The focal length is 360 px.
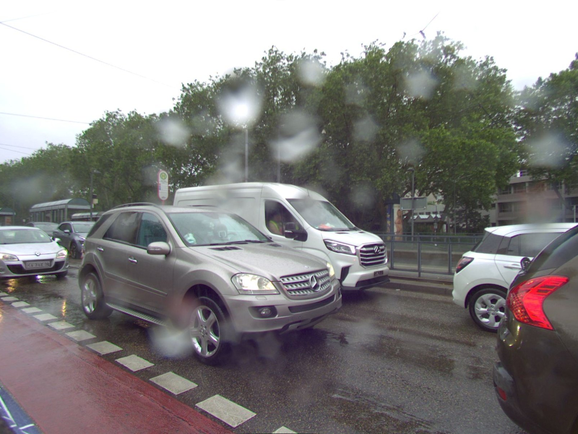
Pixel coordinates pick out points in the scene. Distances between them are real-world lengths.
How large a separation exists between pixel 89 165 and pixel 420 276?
6831 centimetres

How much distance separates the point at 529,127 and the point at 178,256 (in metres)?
50.1

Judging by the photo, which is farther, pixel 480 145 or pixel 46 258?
pixel 480 145

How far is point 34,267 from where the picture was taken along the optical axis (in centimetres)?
908

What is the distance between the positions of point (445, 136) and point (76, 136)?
228ft

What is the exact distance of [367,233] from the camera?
7.57 m

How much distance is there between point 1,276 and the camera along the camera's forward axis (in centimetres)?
867

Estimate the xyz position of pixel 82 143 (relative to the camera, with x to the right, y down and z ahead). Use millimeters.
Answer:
(-41371, -14218, 71502)

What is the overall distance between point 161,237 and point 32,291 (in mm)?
5834

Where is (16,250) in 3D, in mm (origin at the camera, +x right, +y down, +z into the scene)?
(-6911, 835, 9029)

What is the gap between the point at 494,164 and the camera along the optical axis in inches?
1135

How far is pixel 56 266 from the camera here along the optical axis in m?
9.49

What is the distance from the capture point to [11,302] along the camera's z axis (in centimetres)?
864

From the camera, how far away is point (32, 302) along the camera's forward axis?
903 cm

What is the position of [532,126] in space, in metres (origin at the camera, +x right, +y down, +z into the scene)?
(28.74, -10.37, 43.09)

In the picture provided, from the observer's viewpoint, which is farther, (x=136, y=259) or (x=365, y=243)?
(x=365, y=243)

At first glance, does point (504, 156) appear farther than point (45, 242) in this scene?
Yes

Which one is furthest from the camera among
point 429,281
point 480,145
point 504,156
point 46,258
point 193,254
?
point 504,156

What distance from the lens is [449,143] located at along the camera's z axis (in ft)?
96.5

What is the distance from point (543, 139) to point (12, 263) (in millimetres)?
52931

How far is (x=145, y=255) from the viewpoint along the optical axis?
4.45 metres

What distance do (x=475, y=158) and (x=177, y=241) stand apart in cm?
3466

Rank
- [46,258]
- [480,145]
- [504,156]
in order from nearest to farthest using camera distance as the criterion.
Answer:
[46,258] → [480,145] → [504,156]
